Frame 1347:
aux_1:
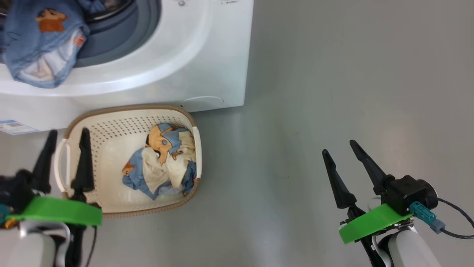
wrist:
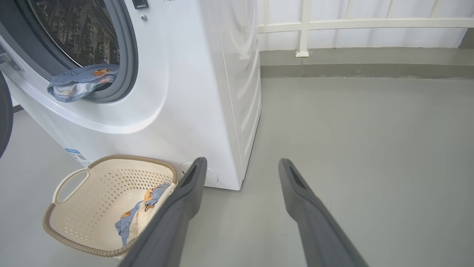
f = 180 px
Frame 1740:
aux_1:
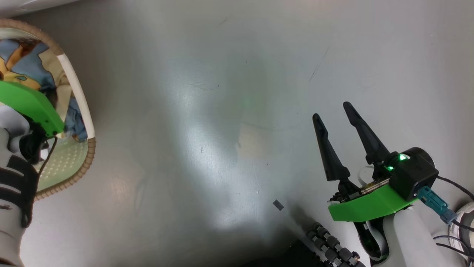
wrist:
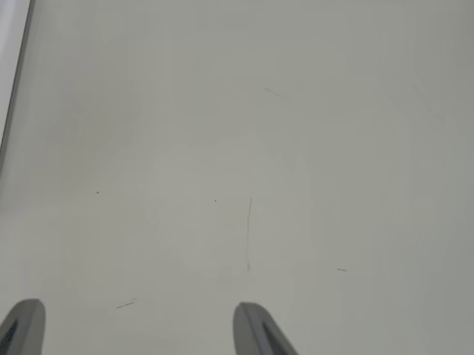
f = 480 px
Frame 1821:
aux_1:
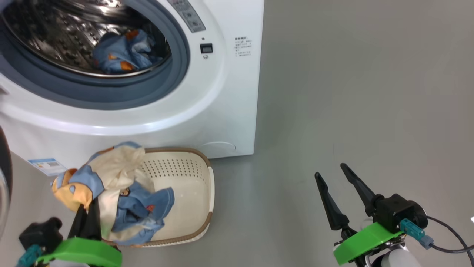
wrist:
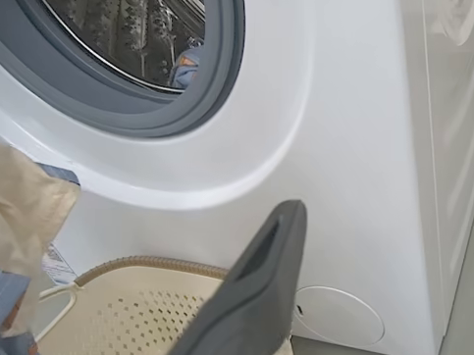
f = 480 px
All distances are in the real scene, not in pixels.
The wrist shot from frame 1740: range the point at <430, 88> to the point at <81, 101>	33.0 cm.
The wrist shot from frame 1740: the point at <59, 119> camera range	44.9 cm.
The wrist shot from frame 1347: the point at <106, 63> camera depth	47.9 cm.
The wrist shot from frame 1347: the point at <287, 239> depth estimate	38.9 cm.
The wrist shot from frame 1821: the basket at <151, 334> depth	65.7 cm.
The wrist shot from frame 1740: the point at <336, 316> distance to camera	35.2 cm.
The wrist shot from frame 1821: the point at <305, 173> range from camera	40.3 cm.
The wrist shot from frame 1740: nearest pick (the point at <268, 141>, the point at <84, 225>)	The point at <84, 225>.
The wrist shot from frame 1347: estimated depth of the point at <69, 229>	40.4 cm.
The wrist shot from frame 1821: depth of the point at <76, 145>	57.6 cm.
